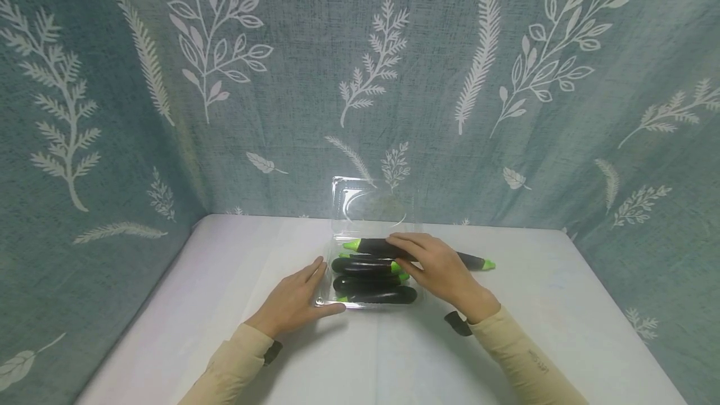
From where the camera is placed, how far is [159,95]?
1.699ft

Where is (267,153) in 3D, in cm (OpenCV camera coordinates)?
(-24.2, -12.8, 64.8)

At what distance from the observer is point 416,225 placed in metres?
0.738

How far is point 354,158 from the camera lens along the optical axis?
66.4 centimetres

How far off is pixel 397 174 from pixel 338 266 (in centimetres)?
28.7

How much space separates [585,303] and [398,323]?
406 mm

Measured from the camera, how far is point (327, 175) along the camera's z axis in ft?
2.268

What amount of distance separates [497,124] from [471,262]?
352 millimetres

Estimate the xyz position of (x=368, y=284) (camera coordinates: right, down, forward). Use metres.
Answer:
(-0.001, 0.193, 0.575)

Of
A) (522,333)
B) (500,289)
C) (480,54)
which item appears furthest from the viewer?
(500,289)

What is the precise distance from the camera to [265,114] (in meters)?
0.597

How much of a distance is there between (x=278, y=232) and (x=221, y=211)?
0.599 feet

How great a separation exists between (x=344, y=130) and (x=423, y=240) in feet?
1.105

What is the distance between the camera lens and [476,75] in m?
0.537

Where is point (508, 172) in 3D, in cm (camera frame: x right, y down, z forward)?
(34.0, -8.1, 66.2)

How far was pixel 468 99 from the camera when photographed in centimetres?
56.7

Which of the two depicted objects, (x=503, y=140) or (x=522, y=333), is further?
(x=503, y=140)

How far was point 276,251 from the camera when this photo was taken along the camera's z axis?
66.5 cm

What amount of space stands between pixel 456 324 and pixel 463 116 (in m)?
0.456

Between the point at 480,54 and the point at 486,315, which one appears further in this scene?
the point at 480,54

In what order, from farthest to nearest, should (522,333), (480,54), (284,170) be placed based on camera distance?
(284,170) → (480,54) → (522,333)

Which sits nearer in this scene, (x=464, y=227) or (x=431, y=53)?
(x=431, y=53)

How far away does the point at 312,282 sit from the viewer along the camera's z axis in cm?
50.9
